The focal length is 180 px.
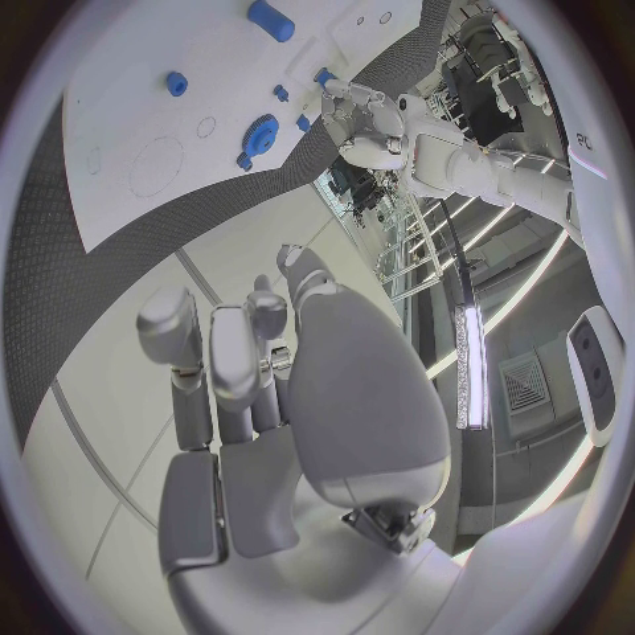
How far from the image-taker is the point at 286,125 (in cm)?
24.8

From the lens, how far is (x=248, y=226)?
3.527ft

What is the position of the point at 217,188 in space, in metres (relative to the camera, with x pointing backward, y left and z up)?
(-0.274, 0.176, 0.193)

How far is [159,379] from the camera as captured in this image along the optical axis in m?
0.912

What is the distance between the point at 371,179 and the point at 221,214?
184.0 cm

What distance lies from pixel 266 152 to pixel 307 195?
1251mm

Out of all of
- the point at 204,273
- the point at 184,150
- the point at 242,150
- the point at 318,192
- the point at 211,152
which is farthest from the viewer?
the point at 318,192

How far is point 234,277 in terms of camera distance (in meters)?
0.978

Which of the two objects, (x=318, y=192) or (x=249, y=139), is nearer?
(x=249, y=139)

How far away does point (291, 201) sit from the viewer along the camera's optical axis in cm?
130.0

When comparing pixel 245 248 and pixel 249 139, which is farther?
pixel 245 248

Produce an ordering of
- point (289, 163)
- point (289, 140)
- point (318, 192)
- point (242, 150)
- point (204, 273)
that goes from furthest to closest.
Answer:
point (318, 192), point (204, 273), point (289, 163), point (289, 140), point (242, 150)

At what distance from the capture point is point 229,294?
94.1 centimetres

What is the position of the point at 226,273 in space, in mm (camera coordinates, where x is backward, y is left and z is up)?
(-950, 490, 204)

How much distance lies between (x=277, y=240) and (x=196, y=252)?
0.547 meters

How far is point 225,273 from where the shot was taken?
94.5 cm

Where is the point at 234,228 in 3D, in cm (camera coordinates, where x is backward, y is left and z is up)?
(-101.8, 48.9, 45.3)

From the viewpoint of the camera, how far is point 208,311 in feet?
2.760

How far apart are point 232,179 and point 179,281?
70.9 cm

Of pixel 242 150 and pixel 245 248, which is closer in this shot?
pixel 242 150

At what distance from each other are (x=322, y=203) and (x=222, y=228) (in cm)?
88.9

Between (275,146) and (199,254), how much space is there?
2.602 ft

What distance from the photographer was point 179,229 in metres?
0.266
